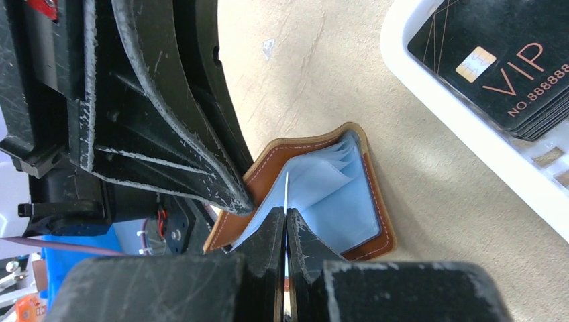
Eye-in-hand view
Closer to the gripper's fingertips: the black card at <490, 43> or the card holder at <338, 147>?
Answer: card holder
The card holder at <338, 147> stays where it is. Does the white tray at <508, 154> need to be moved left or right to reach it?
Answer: left
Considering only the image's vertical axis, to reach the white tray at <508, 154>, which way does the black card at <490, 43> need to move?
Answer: down
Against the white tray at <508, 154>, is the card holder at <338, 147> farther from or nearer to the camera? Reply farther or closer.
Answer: farther
